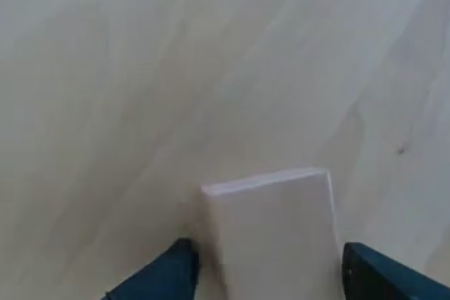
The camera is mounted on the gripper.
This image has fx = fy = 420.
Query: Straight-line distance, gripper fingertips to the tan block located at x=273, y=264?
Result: 0.8 cm
